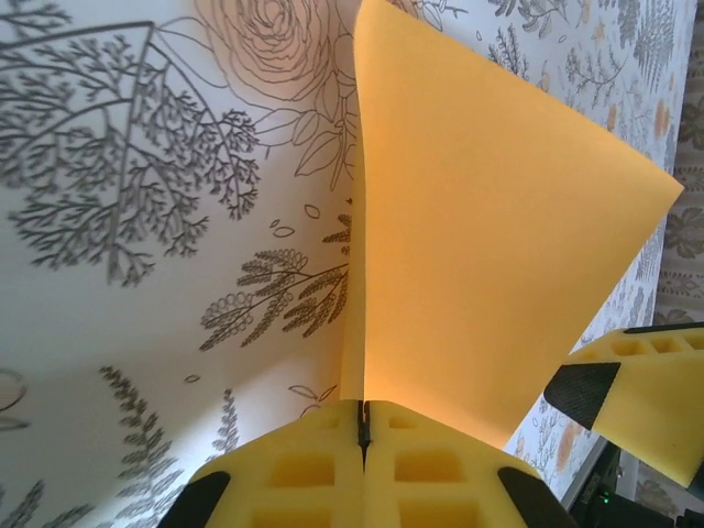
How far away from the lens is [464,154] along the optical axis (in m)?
0.104

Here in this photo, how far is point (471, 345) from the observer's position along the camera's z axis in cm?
11.2

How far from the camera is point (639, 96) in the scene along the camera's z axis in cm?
35.2

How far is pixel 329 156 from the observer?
4.46 inches

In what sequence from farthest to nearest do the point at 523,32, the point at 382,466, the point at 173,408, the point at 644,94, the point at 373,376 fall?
the point at 644,94 → the point at 523,32 → the point at 373,376 → the point at 173,408 → the point at 382,466

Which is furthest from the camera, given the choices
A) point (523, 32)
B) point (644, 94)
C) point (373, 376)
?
point (644, 94)

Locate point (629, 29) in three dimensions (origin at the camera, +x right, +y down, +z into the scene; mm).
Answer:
(196, -168, 303)

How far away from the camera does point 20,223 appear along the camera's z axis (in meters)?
0.067

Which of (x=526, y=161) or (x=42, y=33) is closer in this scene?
(x=42, y=33)

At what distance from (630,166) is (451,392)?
7.2 cm

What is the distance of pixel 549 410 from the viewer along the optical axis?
287 mm

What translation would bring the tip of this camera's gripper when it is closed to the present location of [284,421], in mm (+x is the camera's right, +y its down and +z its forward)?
(-21, 8, 21)

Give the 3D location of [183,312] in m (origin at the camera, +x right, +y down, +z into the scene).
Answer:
(-0.036, 0.010, 0.089)

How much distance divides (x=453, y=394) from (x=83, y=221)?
3.76 inches

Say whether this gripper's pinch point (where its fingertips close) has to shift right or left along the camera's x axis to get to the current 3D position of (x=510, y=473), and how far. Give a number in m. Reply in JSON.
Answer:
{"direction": "right", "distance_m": 0.020}

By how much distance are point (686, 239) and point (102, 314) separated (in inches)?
26.93

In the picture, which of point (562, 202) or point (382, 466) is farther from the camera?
point (562, 202)

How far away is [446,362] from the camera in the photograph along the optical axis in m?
0.113

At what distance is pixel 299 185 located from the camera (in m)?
0.107

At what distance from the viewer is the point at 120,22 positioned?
2.90 inches

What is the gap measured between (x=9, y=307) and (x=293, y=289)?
58 mm

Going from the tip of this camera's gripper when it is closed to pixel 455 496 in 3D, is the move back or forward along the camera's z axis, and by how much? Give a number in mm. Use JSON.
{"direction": "back", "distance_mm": 37}

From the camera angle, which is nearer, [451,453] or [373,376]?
[451,453]

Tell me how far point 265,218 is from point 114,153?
0.035 m

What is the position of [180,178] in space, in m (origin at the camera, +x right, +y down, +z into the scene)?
(-0.035, -0.017, 0.085)

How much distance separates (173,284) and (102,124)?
32mm

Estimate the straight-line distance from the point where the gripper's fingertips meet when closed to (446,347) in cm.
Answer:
3.1
